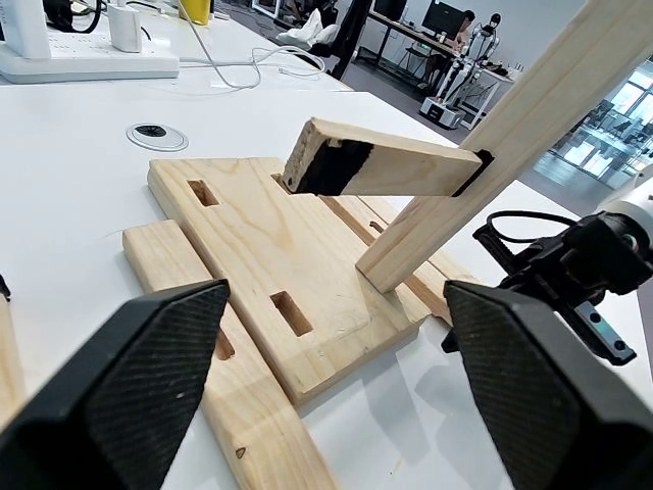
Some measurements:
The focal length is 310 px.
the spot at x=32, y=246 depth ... 20.4 cm
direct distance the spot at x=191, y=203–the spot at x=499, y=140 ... 21.9 cm
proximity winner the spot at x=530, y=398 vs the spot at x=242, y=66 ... the spot at x=530, y=398
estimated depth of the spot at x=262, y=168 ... 31.9 cm
